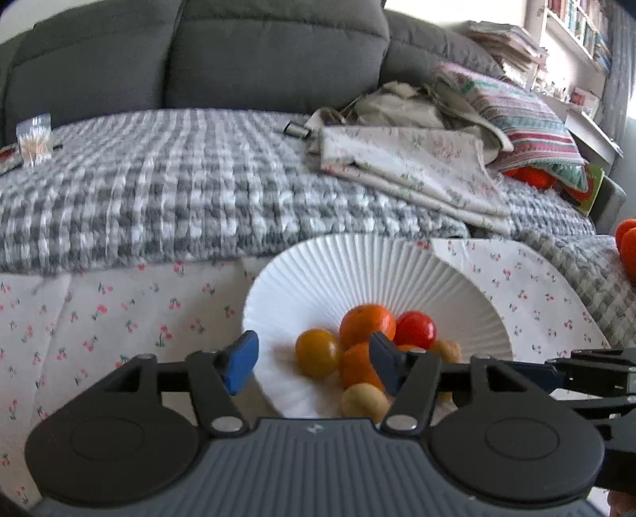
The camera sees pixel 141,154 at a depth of 319 mm.
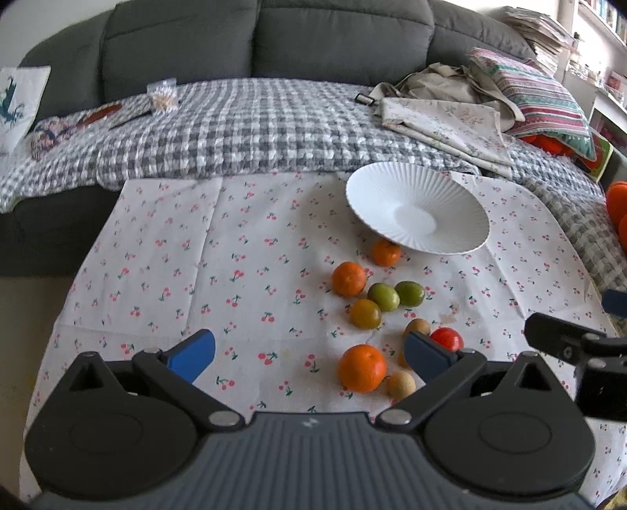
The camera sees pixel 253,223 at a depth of 389 mm.
